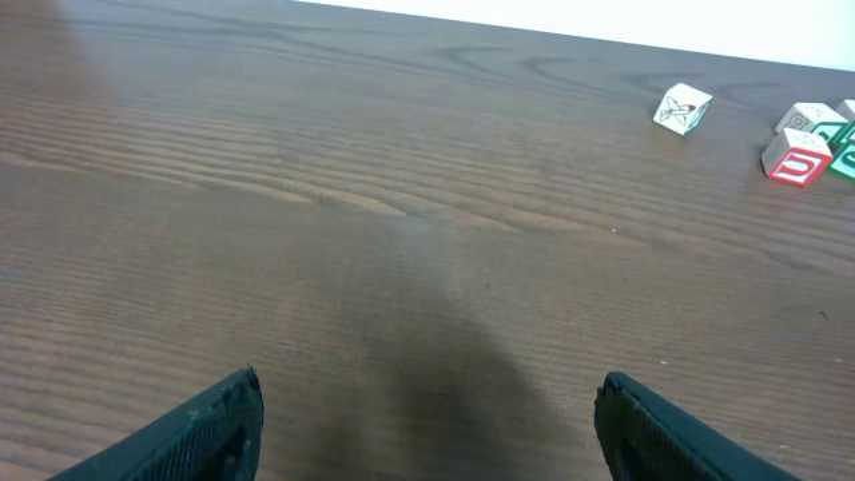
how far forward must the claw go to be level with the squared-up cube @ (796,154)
about 0.250 meters
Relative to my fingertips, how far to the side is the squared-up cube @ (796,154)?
0.277 meters to the right
